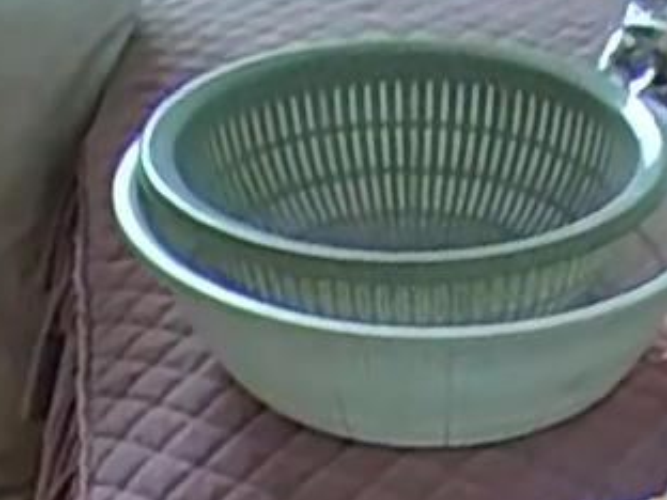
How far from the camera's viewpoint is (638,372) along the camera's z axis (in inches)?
32.30

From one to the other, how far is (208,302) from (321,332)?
5.8 cm

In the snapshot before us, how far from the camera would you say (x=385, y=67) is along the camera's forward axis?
94.6cm

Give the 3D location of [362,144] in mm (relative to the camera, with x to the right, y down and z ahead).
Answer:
(18, -65, 952)

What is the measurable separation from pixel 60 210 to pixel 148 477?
1.736ft

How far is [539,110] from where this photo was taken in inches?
37.31

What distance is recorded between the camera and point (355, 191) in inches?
37.89

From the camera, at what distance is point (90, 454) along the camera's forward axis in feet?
2.767

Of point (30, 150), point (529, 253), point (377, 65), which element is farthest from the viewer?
point (30, 150)

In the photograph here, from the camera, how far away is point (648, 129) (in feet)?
2.506

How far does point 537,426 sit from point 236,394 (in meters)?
0.172

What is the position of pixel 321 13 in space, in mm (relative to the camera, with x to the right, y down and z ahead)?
(-9, -202, 1324)

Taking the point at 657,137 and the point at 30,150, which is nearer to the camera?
the point at 657,137

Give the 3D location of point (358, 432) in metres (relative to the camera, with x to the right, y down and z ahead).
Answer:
(0.013, 0.095, 0.792)

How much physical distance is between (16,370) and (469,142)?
588 mm

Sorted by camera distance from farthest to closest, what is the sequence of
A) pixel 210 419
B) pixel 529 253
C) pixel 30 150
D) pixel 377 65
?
1. pixel 30 150
2. pixel 377 65
3. pixel 210 419
4. pixel 529 253

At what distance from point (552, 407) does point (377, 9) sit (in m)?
0.638

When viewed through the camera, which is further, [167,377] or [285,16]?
[285,16]

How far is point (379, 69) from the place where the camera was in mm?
944

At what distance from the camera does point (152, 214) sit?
796 mm

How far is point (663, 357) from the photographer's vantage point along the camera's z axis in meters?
0.860

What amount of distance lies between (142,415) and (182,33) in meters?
0.511
